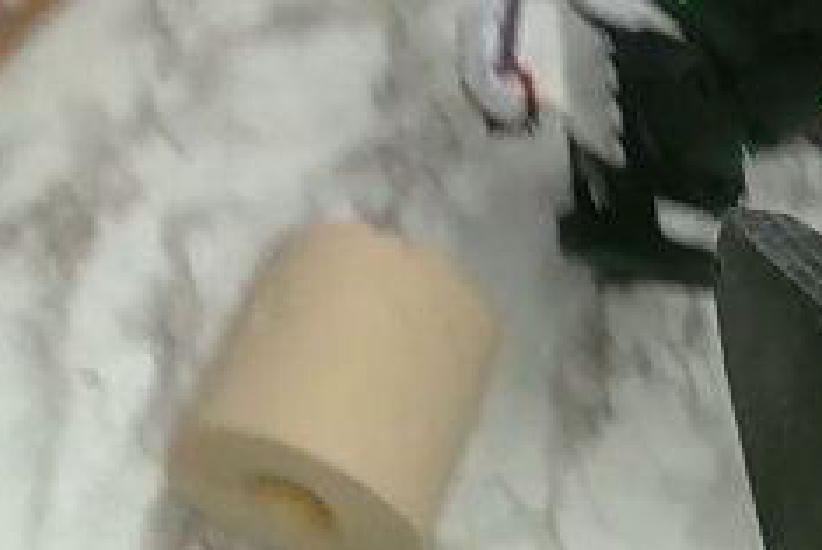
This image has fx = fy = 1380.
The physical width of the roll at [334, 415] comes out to 10.7 centimeters.
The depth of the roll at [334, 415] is 52.8 centimeters.
